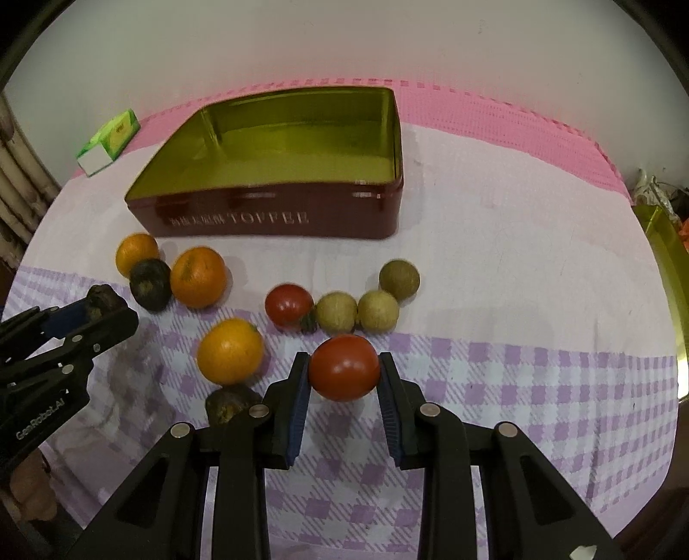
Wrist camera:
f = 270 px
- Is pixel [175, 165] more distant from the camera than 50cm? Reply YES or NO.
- NO
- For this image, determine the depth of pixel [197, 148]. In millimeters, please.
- 255mm
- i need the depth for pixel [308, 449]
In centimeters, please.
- 12.6cm
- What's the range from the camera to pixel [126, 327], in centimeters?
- 12.0cm
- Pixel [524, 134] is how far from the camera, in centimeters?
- 25.7cm
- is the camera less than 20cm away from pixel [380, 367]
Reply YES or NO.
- YES
